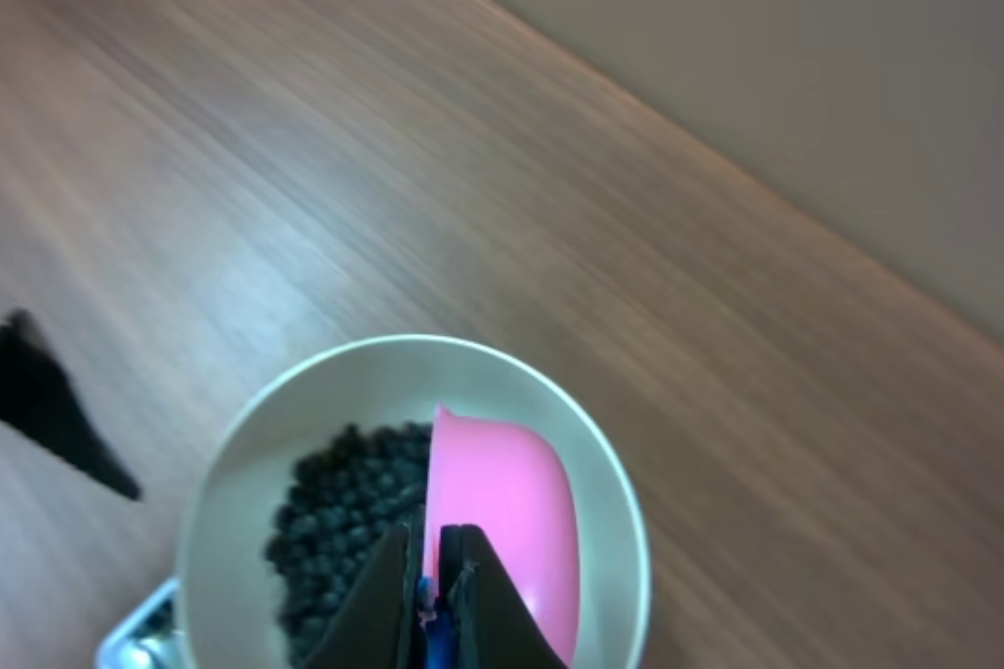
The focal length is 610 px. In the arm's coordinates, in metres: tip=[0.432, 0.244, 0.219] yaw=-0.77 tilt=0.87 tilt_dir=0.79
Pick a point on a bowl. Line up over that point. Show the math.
Bowl: pixel (374, 383)
Spot straight below the gripper: (429, 597)
Error right in the picture ≈ -0.026 m
Error up in the picture ≈ 0.085 m
Picture right, in the arm's axes = (cos(yaw), sin(yaw)) = (cos(-0.77), sin(-0.77)) = (0.718, -0.696)
Picture up, in the arm's axes = (-sin(yaw), cos(yaw)) = (0.696, 0.718)
Move = error right · picture right + error up · picture up = -0.026 · (0.718, -0.696) + 0.085 · (0.696, 0.718) = (0.040, 0.079) m
Goal = tip + move = (0.432, 0.244) + (0.040, 0.079) = (0.472, 0.323) m
Length of the move = √(0.040² + 0.079²) = 0.089 m
Already lined up (within 0.02 m)? 0.089 ≥ 0.02, so no
